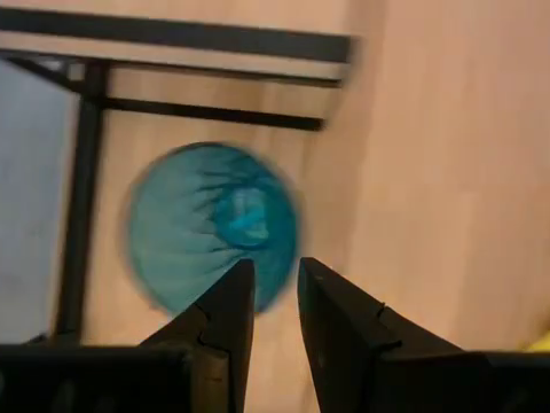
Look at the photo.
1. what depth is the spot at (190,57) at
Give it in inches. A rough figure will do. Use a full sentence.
The estimated depth of the spot at (190,57) from the camera is 7 inches.
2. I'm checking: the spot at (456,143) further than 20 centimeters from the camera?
yes
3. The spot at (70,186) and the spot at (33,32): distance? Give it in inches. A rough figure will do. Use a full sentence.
The straight-line distance between the spot at (70,186) and the spot at (33,32) is 8 inches.
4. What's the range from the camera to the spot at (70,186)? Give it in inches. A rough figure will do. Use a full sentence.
The range from the camera to the spot at (70,186) is 13 inches.
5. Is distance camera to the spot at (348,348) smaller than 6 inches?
yes
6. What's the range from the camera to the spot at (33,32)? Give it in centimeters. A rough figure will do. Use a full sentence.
The depth of the spot at (33,32) is 15 centimeters.
